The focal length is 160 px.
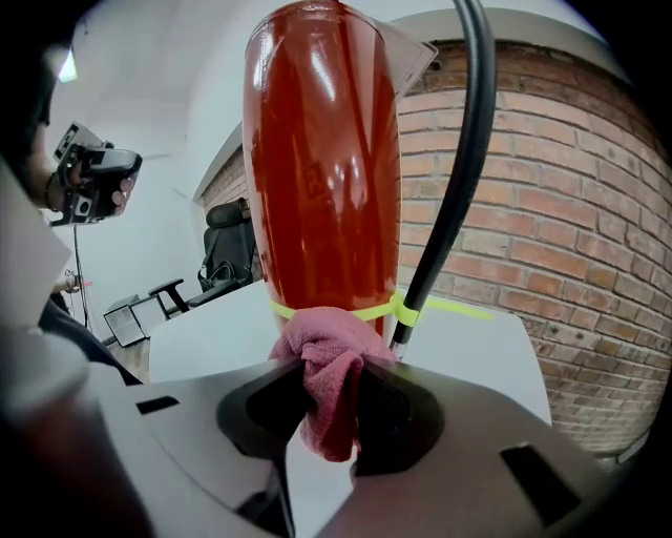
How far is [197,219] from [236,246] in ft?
4.853

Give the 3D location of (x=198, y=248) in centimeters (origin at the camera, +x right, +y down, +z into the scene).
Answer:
(-180.3, -36.7, 174.8)

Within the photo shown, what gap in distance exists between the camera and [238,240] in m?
0.888

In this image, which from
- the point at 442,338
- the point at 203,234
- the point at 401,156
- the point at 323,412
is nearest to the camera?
the point at 323,412

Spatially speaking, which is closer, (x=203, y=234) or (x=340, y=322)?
(x=340, y=322)

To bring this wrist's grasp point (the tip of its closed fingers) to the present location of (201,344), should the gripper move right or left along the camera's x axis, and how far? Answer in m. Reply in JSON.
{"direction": "left", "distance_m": 0.295}

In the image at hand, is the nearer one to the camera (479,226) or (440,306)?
(479,226)

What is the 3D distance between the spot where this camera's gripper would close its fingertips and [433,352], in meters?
0.250

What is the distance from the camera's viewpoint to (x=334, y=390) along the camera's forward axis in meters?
0.082

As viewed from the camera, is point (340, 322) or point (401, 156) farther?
point (401, 156)

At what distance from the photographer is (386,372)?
2.96 inches

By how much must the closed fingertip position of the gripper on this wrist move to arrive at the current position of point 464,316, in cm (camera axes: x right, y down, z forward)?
(32.1, 4.5, 20.7)

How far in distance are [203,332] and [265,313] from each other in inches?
6.63

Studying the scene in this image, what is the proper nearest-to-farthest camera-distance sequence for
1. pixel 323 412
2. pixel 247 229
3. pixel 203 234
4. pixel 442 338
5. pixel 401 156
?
pixel 323 412 < pixel 442 338 < pixel 401 156 < pixel 247 229 < pixel 203 234

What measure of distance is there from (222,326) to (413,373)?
429 millimetres

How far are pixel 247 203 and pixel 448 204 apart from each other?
1105mm

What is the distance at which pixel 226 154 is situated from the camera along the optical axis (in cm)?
73.4

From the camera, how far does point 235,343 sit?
0.974ft

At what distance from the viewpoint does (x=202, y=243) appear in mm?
1762

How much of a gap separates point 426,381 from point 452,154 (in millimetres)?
446

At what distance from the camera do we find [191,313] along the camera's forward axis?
38.5 cm

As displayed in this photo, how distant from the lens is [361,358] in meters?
0.092

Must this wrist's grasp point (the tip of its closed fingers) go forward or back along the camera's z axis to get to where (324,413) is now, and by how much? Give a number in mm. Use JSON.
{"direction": "back", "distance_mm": 25}

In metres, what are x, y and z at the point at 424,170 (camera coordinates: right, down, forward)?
(0.221, -0.255, 0.315)

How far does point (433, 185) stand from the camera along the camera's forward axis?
31.7 centimetres

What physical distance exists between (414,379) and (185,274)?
8.463 ft

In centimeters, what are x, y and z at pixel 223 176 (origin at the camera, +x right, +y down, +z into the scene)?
(-88.8, -80.3, 100.6)
